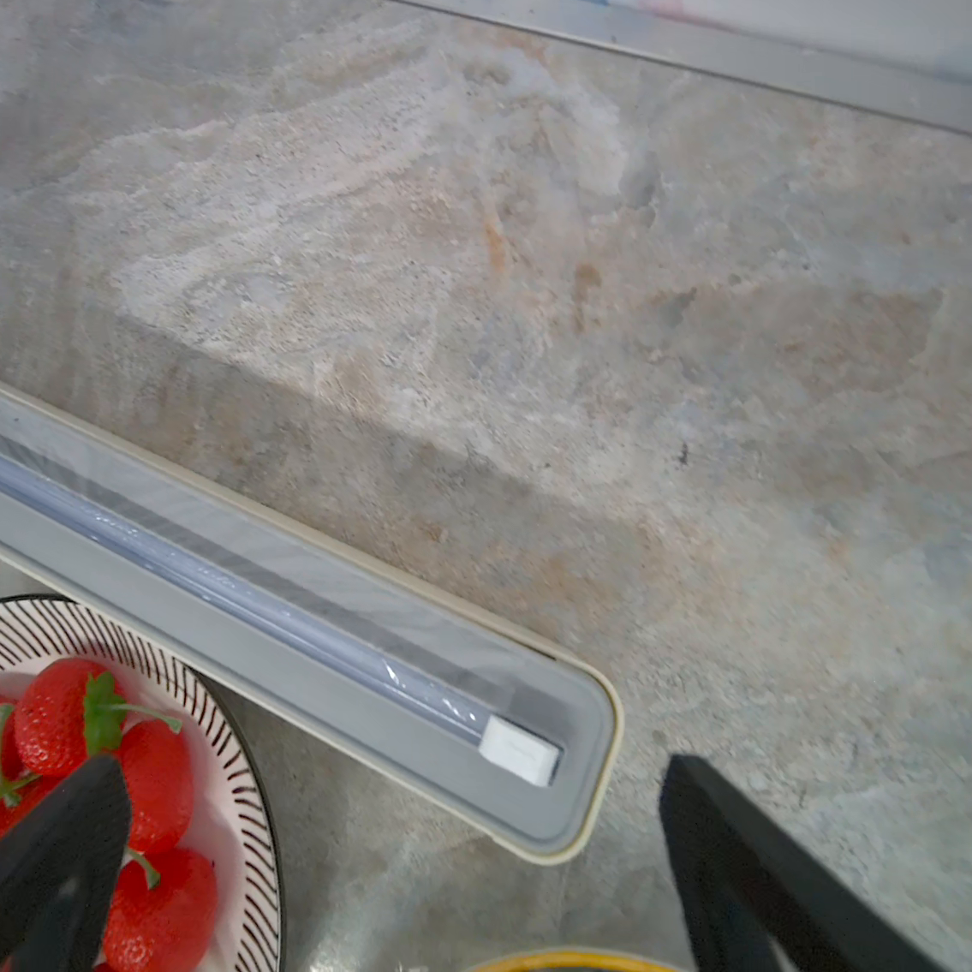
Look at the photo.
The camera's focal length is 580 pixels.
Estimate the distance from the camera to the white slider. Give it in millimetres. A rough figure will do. 161mm.
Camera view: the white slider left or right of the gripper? Right.
